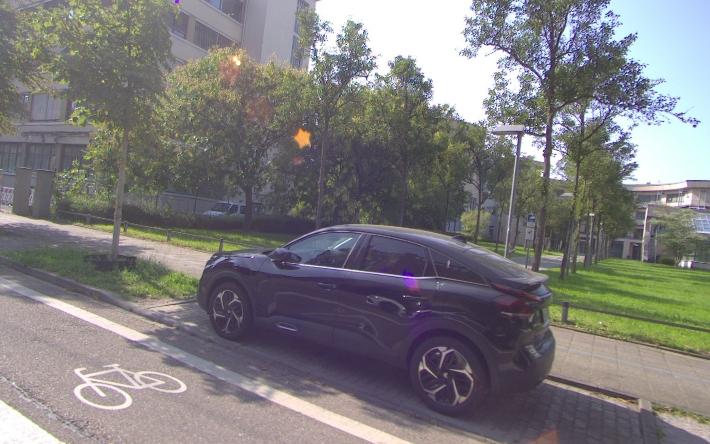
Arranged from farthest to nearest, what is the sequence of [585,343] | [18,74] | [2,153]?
[2,153], [18,74], [585,343]

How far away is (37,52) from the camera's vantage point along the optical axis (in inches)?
292

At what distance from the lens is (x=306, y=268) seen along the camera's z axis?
4.77m

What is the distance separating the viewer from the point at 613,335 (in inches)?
302

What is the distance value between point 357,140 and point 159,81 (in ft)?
44.2

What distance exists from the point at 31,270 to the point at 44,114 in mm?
35864

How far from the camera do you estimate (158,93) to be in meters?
8.29

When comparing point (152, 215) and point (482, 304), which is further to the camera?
point (152, 215)

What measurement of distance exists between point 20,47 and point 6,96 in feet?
33.4

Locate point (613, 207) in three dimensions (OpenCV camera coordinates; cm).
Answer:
(1743, -94, 3051)

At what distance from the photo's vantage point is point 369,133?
20.2 m

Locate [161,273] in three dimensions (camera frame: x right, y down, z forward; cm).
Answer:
(-355, 91, 798)

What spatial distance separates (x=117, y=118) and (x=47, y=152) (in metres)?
35.2

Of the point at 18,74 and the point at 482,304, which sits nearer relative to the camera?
the point at 482,304

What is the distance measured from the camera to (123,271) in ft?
25.6

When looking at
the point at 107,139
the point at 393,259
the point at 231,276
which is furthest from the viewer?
the point at 107,139

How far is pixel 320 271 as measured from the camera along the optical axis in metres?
4.69

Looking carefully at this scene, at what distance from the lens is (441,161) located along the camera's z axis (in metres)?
23.2

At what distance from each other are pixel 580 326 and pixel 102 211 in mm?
16540

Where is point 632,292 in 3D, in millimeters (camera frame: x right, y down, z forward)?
(9229, 2269, 15062)

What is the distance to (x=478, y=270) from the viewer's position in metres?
4.09

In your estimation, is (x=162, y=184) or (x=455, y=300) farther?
(x=162, y=184)

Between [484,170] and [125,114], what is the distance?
25.2m
